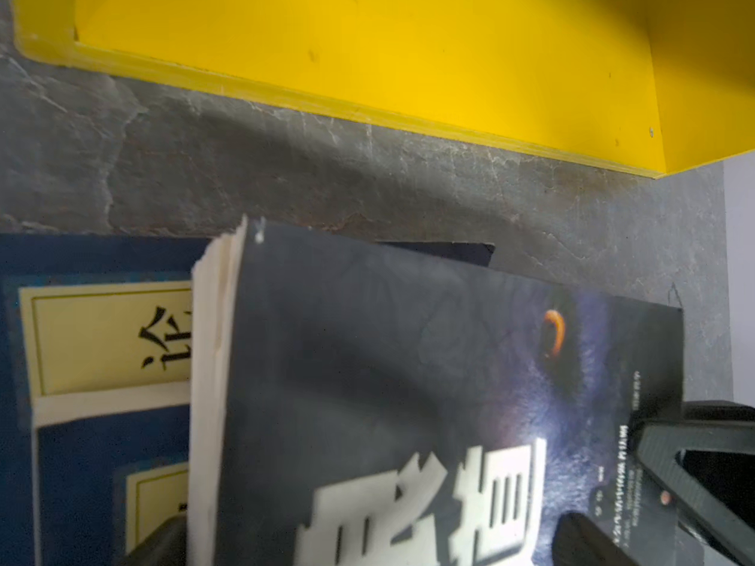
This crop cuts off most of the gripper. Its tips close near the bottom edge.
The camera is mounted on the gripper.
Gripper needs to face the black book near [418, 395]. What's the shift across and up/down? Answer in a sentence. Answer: You'd go 14 mm right and 25 mm up.
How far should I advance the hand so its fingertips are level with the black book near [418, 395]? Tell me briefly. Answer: Close to 20 mm.
